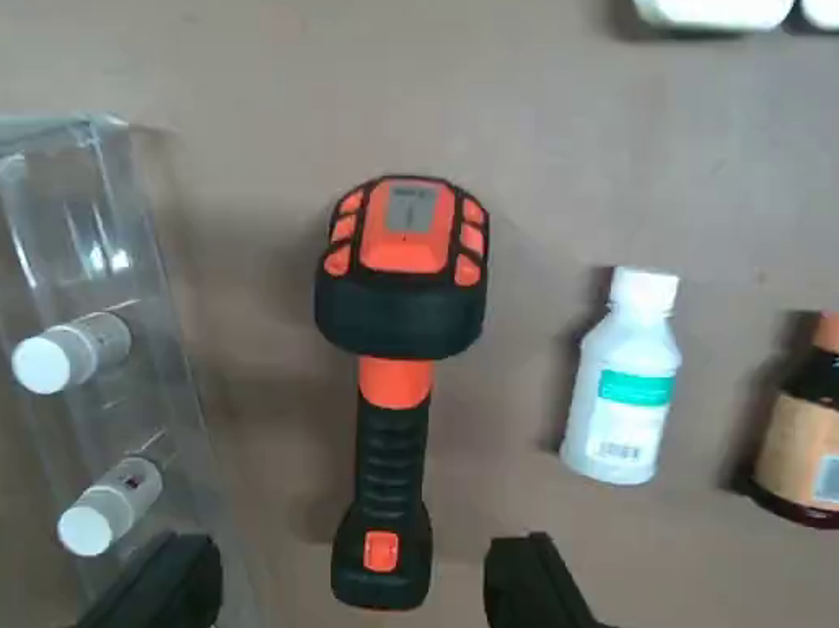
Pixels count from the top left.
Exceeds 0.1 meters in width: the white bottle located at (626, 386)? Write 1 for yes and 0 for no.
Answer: 0
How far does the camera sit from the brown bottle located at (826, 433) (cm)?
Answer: 28.6 centimeters.
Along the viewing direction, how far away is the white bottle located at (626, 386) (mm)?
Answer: 285 millimeters.
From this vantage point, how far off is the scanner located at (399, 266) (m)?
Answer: 0.241 meters.
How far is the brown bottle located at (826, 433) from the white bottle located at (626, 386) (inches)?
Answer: 3.8 inches.
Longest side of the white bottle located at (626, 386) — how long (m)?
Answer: 0.099 meters.
